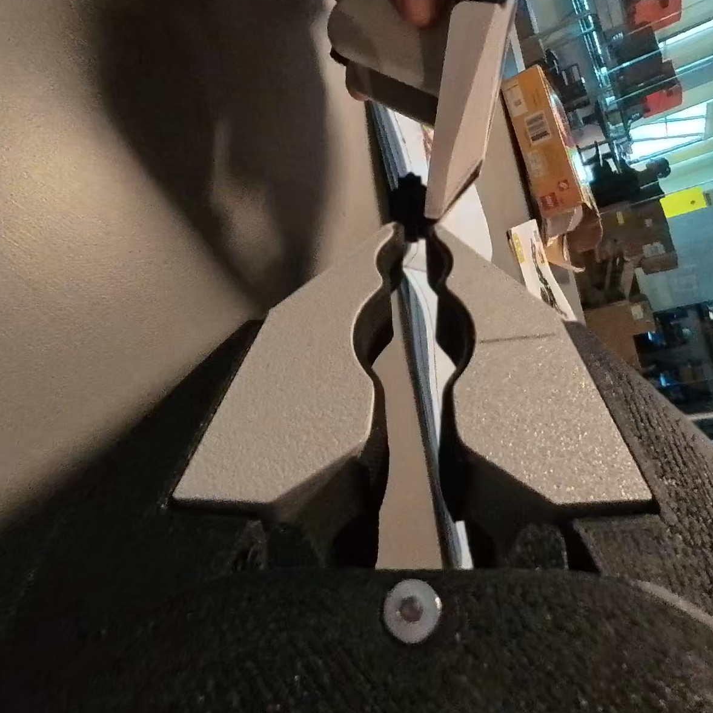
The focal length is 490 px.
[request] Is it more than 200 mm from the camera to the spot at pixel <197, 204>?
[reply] No.
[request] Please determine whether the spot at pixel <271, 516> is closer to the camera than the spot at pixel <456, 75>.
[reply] Yes.
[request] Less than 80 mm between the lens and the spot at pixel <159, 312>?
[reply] No.
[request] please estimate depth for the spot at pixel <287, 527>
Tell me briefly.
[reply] Around 68 mm.
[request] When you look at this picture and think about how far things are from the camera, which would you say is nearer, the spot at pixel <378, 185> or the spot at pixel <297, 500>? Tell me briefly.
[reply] Going with the spot at pixel <297, 500>.
